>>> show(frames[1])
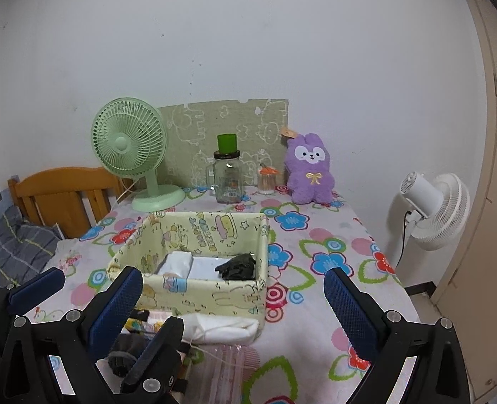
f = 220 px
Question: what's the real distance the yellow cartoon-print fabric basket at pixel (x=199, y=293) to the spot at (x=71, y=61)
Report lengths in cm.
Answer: Roughly 97.0 centimetres.

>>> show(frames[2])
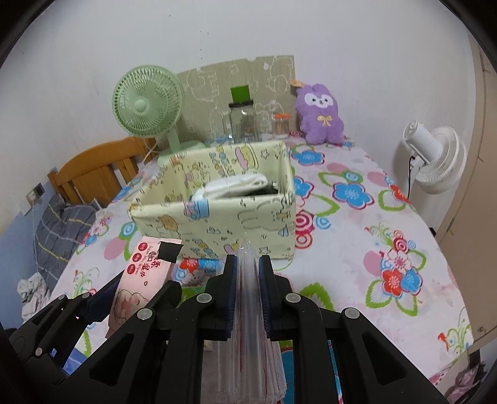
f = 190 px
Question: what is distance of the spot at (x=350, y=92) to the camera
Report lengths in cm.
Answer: I'd estimate 50.8 centimetres.

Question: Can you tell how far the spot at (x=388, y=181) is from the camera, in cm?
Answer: Roughly 32.9 centimetres from the viewpoint.

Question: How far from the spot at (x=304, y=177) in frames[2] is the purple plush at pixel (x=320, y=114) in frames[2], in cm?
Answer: Just about 24.5 centimetres.

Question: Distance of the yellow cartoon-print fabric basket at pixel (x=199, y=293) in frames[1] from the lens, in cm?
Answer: About 21.6 centimetres from the camera.

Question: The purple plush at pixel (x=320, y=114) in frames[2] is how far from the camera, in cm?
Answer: That's 47.1 centimetres.

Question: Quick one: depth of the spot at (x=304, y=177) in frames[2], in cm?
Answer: It's roughly 37.8 centimetres from the lens.

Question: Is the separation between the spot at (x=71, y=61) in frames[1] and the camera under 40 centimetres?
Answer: nope

